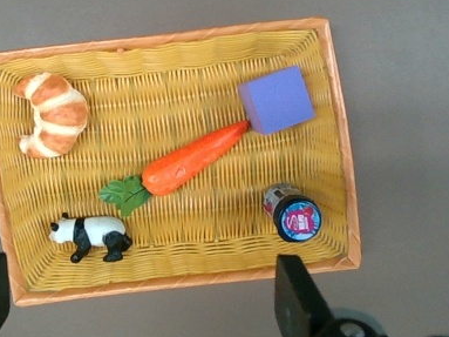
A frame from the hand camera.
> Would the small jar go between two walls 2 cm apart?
No.
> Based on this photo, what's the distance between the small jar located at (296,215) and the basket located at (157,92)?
Somewhere around 22 cm.
